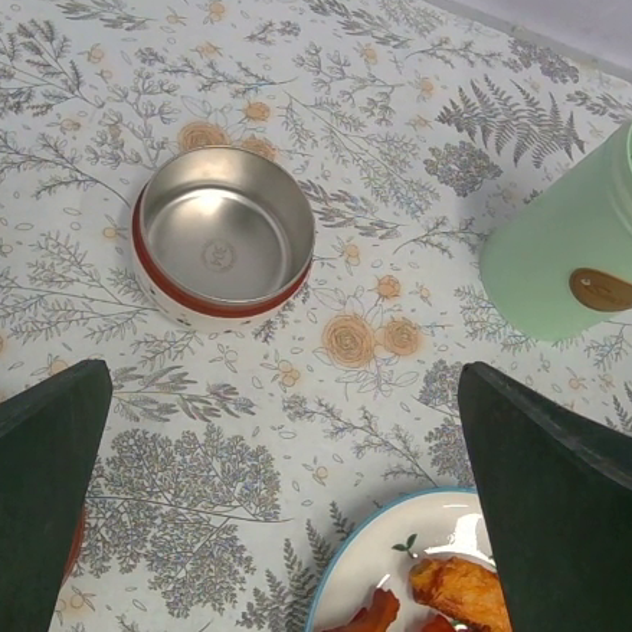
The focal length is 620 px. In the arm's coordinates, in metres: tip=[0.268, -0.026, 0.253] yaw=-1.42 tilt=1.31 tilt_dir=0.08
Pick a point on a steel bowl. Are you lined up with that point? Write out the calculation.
Steel bowl: pixel (225, 228)
Where the gripper would land if lowered vertically: (176, 492)
Gap right in the picture ≈ 0.018 m
Gap up in the picture ≈ 0.177 m
Picture right, in the arm's axes = (cos(yaw), sin(yaw)) = (cos(-1.42), sin(-1.42)) = (0.150, -0.989)
Picture up, in the arm's axes = (-sin(yaw), cos(yaw)) = (0.989, 0.150)
Move = gap right × picture right + gap up × picture up = 0.018 × (0.150, -0.989) + 0.177 × (0.989, 0.150) = (0.178, 0.009) m
New position = tip + move = (0.268, -0.026) + (0.178, 0.009) = (0.446, -0.017) m
Length of the move = √(0.178² + 0.009²) = 0.178 m
Lined up (within 0.02 m)? 0.178 ≥ 0.02, so no
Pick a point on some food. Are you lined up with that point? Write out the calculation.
Food: pixel (458, 588)
Where the gripper would land if lowered vertically: (176, 492)
Gap right in the picture ≈ 0.163 m
Gap up in the picture ≈ -0.051 m
Picture right, in the arm's axes = (cos(yaw), sin(yaw)) = (cos(-1.42), sin(-1.42)) = (0.150, -0.989)
Picture up, in the arm's axes = (-sin(yaw), cos(yaw)) = (0.989, 0.150)
Move = gap right × picture right + gap up × picture up = 0.163 × (0.150, -0.989) + (-0.051) × (0.989, 0.150) = (-0.026, -0.169) m
New position = tip + move = (0.268, -0.026) + (-0.026, -0.169) = (0.242, -0.195) m
Length of the move = √((-0.026)² + (-0.169)²) = 0.171 m
Lined up (within 0.02 m)? 0.171 ≥ 0.02, so no
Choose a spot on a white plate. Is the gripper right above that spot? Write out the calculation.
White plate: pixel (436, 513)
Where the gripper would land if lowered vertically: (176, 492)
Gap right in the picture ≈ 0.163 m
Gap up in the picture ≈ -0.008 m
Picture right, in the arm's axes = (cos(yaw), sin(yaw)) = (cos(-1.42), sin(-1.42)) = (0.150, -0.989)
Picture up, in the arm's axes = (-sin(yaw), cos(yaw)) = (0.989, 0.150)
Move = gap right × picture right + gap up × picture up = 0.163 × (0.150, -0.989) + (-0.008) × (0.989, 0.150) = (0.017, -0.162) m
New position = tip + move = (0.268, -0.026) + (0.017, -0.162) = (0.285, -0.188) m
Length of the move = √(0.017² + (-0.162)²) = 0.163 m
Lined up (within 0.02 m)? 0.163 ≥ 0.02, so no
